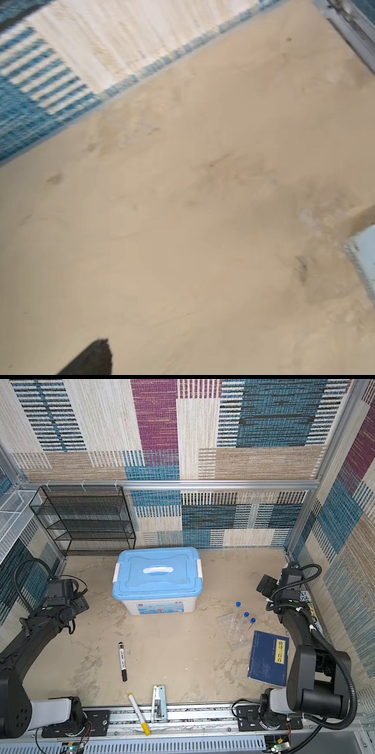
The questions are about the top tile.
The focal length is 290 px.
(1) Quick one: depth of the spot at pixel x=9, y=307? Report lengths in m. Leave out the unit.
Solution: 0.341
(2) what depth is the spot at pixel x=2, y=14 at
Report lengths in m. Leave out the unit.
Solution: 0.364
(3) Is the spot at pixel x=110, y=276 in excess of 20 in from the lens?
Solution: No.
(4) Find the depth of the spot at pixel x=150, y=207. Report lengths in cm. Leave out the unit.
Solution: 31.6
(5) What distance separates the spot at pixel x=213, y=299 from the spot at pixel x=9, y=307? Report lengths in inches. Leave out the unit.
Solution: 8.7
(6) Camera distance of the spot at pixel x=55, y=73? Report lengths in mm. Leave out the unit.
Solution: 421
